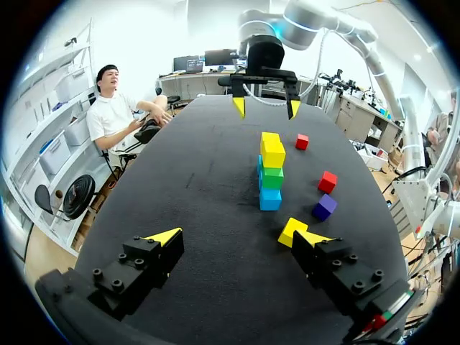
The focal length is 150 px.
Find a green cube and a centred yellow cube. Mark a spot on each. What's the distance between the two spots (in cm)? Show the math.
Green cube: pixel (272, 175), depth: about 22.3 cm
Centred yellow cube: pixel (274, 154), depth: about 21.9 cm
Offset across the image: about 3.2 cm
Depth offset = 22.3 - 21.9 = 0.4 cm
Straight-line distance = sqrt(offset across the image^2 + depth offset^2) = sqrt(3.2^2 + 0.4^2) = 3.2 cm
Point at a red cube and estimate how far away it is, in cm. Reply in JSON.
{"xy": [328, 182], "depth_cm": 26.4}
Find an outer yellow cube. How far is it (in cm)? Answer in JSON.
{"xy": [292, 224], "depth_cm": 19.8}
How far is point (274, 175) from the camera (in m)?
0.22
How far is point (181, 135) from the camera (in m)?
0.42
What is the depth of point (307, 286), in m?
0.15
